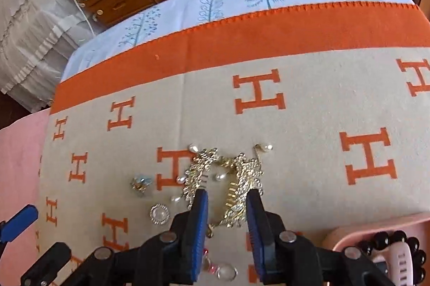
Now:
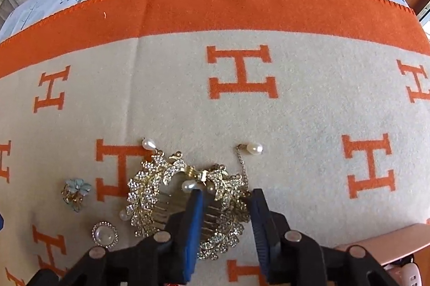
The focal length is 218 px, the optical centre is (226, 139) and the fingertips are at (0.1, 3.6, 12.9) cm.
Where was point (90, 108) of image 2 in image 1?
[152, 126]
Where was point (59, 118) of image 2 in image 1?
[128, 134]
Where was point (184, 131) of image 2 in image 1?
[218, 137]
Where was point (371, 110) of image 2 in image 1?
[368, 109]
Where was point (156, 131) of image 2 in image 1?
[199, 139]
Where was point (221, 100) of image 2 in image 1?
[244, 114]
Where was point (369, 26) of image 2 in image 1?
[368, 33]
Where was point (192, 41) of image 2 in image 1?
[222, 73]
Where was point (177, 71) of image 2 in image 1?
[212, 96]
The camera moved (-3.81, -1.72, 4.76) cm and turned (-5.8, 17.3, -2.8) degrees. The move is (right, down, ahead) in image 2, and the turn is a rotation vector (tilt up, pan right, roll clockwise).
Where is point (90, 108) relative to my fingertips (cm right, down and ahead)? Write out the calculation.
Same point in image 1: (152, 126)
Lens distortion: too large to triangulate
Depth by eye ≈ 14.3 cm
Right of the camera ≈ -10.4 cm
Down from the camera ≈ -2.3 cm
From the fingertips = (right, down, depth) - fingertips = (-10.4, -2.3, 14.3) - (0.1, 3.6, 12.9) = (-10.5, -5.9, 1.4) cm
Between the fingers? no
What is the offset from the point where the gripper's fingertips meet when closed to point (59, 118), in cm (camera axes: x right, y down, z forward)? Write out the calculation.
Same point in image 1: (128, 134)
Lens distortion: too large to triangulate
Depth by eye ≈ 14.3 cm
Right of the camera ≈ -14.0 cm
Down from the camera ≈ -1.7 cm
From the fingertips = (right, down, depth) - fingertips = (-14.0, -1.7, 14.3) - (0.1, 3.6, 12.9) = (-14.1, -5.3, 1.4) cm
Between the fingers? no
